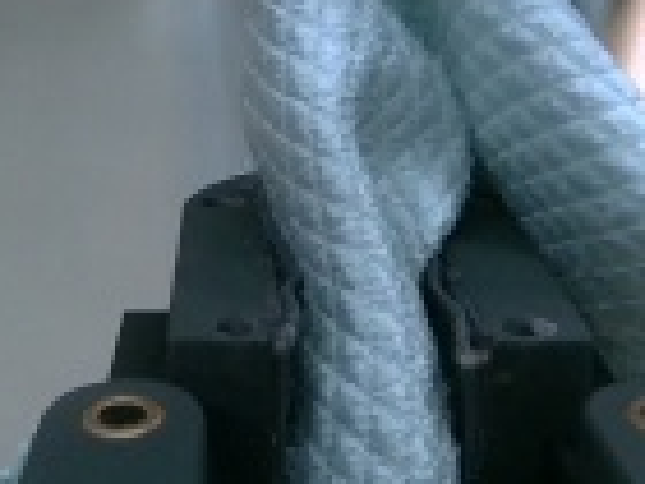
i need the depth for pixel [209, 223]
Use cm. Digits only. 9.5
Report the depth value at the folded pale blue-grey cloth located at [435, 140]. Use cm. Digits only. 9.8
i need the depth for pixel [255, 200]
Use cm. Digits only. 9.9
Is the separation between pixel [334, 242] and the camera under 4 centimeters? no
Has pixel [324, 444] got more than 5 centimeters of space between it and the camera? yes
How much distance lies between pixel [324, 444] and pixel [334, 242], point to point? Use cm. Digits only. 1.7
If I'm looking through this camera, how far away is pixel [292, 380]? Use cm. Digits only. 8.3
